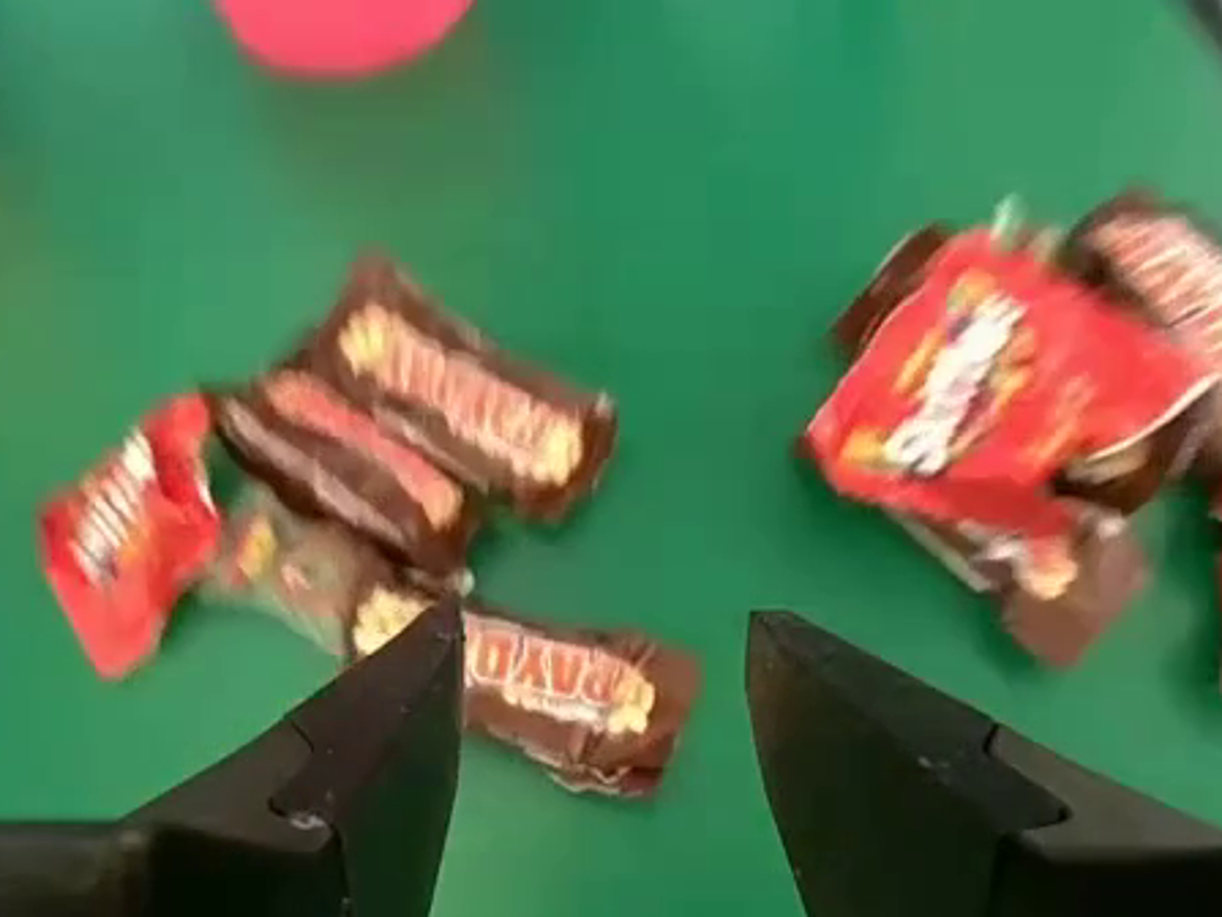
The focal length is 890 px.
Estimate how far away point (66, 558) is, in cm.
25.9
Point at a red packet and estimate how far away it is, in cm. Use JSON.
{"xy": [135, 522], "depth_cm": 25.3}
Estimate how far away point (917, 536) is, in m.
0.24
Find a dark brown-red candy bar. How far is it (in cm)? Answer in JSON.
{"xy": [516, 432], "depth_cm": 25.5}
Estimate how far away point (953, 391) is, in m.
0.23
